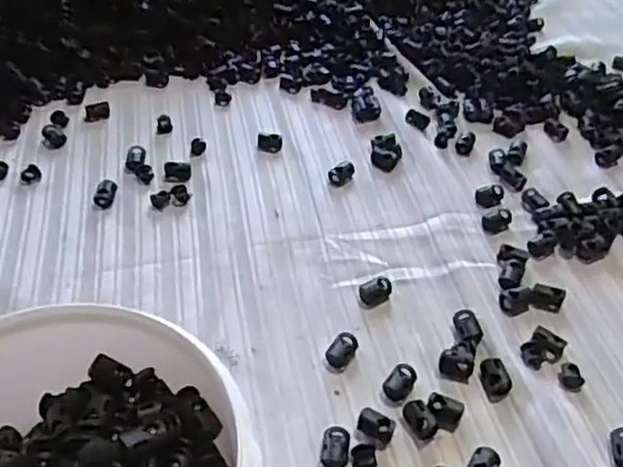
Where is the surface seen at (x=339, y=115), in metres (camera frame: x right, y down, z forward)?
(0.024, -0.101, 0.566)

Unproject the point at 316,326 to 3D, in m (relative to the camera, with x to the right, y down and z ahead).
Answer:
(0.003, 0.057, 0.404)

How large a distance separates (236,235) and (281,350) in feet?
0.331

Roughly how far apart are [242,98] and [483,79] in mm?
215

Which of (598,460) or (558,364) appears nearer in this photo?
(598,460)

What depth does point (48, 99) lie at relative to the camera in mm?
562

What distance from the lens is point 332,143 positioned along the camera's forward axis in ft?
1.758

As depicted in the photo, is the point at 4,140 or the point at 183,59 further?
the point at 183,59

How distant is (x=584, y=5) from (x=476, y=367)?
52.1cm

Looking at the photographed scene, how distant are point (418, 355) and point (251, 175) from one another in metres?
0.195

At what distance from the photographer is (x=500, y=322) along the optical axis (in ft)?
1.329

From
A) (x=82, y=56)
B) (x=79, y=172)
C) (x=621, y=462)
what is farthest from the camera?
(x=82, y=56)

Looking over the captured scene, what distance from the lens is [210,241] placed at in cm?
45.1

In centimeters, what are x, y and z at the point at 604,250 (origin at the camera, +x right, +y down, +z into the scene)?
(20.0, 1.2, 45.1)

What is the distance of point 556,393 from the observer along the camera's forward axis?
0.370 metres

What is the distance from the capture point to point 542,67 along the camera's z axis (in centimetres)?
59.2

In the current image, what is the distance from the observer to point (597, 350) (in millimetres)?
398

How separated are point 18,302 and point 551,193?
1.227ft

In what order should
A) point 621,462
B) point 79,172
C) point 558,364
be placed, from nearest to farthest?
point 621,462
point 558,364
point 79,172

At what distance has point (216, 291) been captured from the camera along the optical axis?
420 millimetres

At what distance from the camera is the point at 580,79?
58.7 cm

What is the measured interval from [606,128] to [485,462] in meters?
0.334

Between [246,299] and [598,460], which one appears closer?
[598,460]
